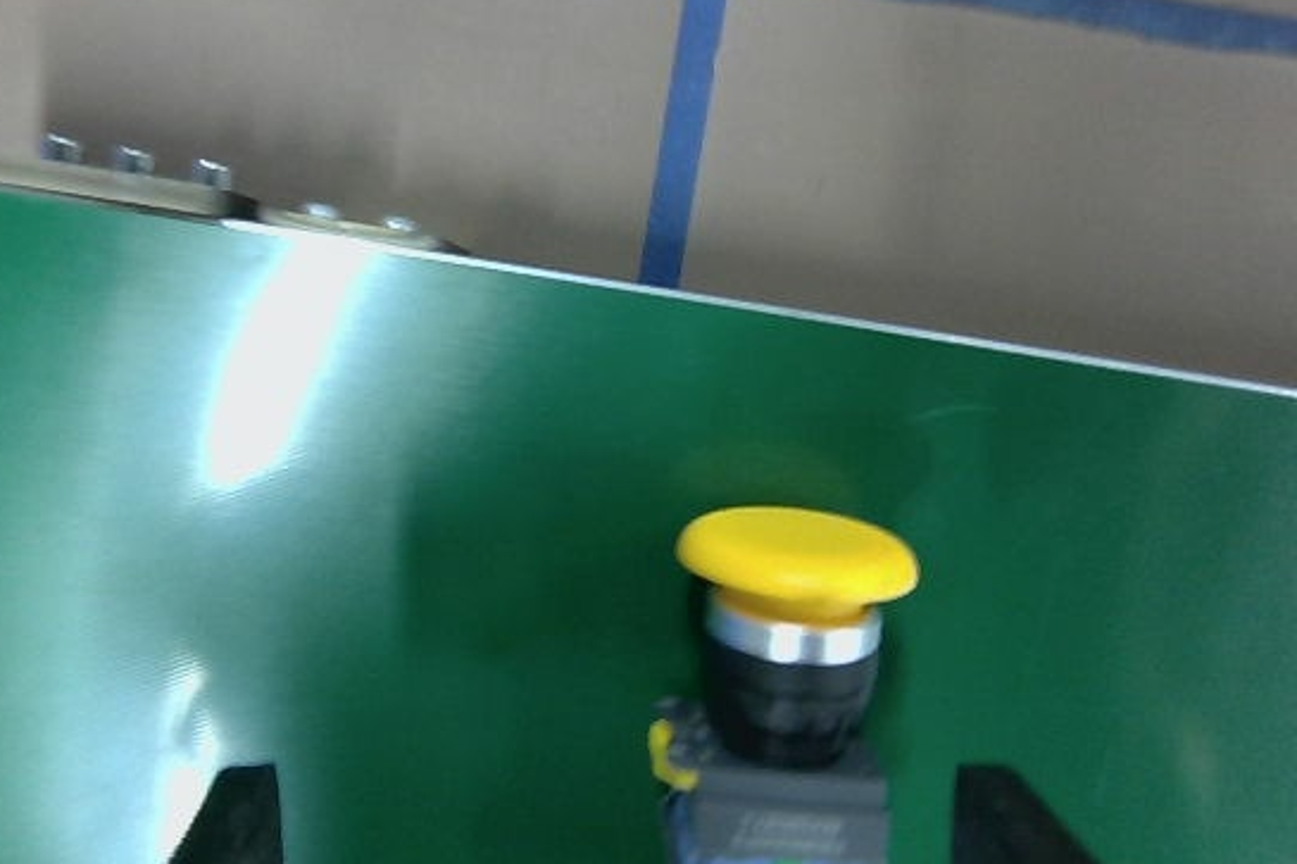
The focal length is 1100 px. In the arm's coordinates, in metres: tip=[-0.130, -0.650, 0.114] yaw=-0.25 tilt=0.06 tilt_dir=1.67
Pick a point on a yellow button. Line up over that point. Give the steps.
Yellow button: at (786, 565)
Where the gripper would land: (613, 669)
Gap right in the picture ≈ 0.031 m
Gap up in the picture ≈ 0.024 m
Picture right, in the arm's axes = (cos(yaw), sin(yaw)) = (cos(-0.25), sin(-0.25)) = (0.969, -0.247)
Picture up, in the arm's axes = (-sin(yaw), cos(yaw)) = (0.247, 0.969)
Move = gap right * picture right + gap up * picture up = 0.031 * (0.969, -0.247) + 0.024 * (0.247, 0.969) = (0.036, 0.016) m
Target = tip + move = (-0.130, -0.650) + (0.036, 0.016) = (-0.094, -0.634) m
Length of the move = sqrt(0.036^2 + 0.016^2) = 0.039 m
Lined up before moving (within 0.02 m)? 0.039 >= 0.02, so no
